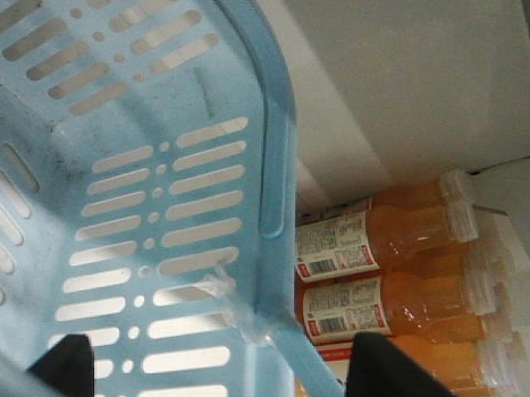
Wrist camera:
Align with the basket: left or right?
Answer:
left
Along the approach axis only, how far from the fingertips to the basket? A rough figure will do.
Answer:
26 centimetres
